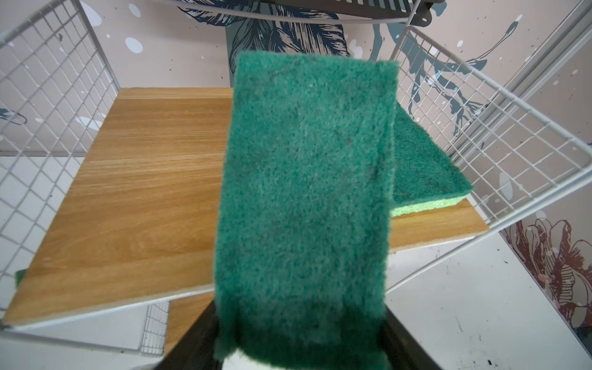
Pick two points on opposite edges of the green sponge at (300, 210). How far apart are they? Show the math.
Physical size ≈ 6.3 cm
Edges: (219, 208), (389, 213)
Size in the image = √((389 − 219)² + (213 − 208)²) = 170 px
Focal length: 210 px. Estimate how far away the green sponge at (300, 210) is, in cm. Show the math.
Distance from the camera = focal length × physical size ÷ size in the image = 210 × 6.3 ÷ 170 = 7.8 cm
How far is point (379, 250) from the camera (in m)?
0.073
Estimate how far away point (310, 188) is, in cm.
7.9
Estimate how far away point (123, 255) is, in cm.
11.7
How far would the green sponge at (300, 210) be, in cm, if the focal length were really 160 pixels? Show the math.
Distance from the camera = focal length × physical size ÷ size in the image = 160 × 6.3 ÷ 170 = 5.9 cm
